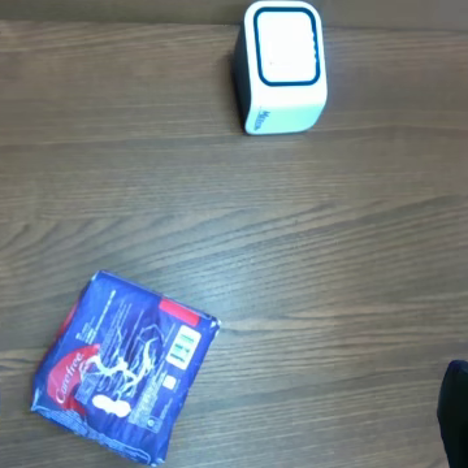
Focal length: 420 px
Input: Check this for me: is the purple packet narrower than 50 mm?
Output: No.
Input: Please say whether the white barcode scanner appears left or right of the purple packet in the photo.
Output: Right.
Input: To bring the purple packet over to the white barcode scanner, does the robot need to move it down or up in the image?
Output: Up.
